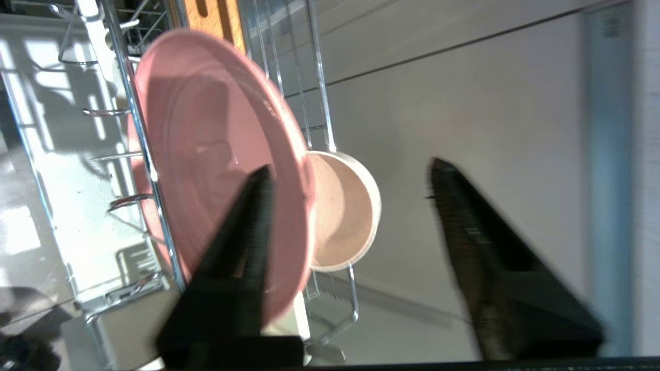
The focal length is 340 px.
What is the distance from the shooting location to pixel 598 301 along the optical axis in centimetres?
29.0

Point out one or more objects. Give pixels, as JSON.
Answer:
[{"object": "plate", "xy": [217, 154]}]

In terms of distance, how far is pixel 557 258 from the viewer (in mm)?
308
